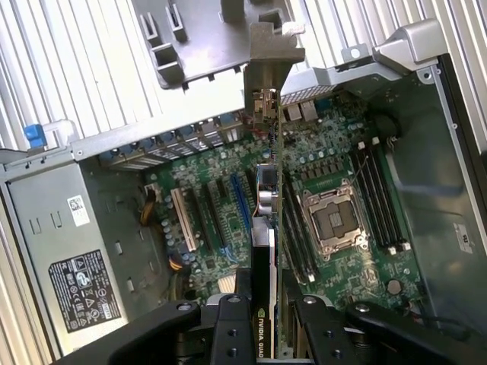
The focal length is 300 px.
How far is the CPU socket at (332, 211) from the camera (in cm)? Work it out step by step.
Real size ≈ 8.1 cm
Edge pixels: (327, 191), (343, 248)
Size in the image = sqrt((343 - 327)^2 + (248 - 191)^2) = 59 px
Distance = focal length * real size / size in the image = 300 * 8.1 / 59 = 41.2 cm
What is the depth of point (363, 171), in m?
0.41
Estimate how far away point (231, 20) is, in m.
0.42
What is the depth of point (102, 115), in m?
0.43
